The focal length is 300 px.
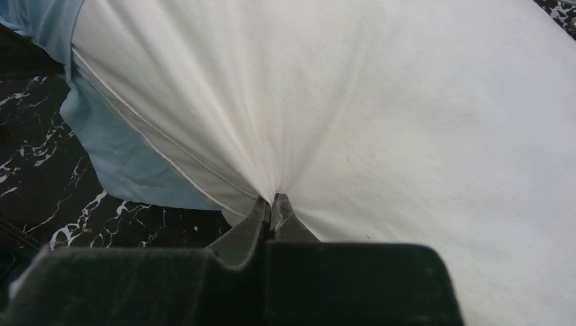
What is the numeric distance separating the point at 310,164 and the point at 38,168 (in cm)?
39.7

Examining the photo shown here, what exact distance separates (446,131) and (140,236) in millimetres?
331

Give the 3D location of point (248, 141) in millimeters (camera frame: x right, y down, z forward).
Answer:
(-22, -13, 158)

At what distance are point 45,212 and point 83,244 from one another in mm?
69

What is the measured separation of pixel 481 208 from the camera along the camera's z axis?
17.8 centimetres

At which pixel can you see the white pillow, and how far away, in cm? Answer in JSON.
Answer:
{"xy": [407, 122], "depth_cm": 18.6}

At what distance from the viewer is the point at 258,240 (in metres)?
0.086

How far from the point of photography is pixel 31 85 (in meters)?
0.436

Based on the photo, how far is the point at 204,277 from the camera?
0.122 ft

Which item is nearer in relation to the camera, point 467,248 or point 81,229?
point 467,248

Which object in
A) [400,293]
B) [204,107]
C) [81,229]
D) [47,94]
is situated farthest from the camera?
[47,94]

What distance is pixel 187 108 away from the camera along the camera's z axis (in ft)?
0.503

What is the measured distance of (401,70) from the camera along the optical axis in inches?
7.54

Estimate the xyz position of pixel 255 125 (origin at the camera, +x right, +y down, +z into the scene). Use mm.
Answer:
(-18, -22, 161)

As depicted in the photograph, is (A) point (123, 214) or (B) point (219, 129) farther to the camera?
(A) point (123, 214)

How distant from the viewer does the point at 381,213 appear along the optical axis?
0.171m

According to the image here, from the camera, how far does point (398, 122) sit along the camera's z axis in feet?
0.609

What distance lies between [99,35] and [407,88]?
0.604 feet
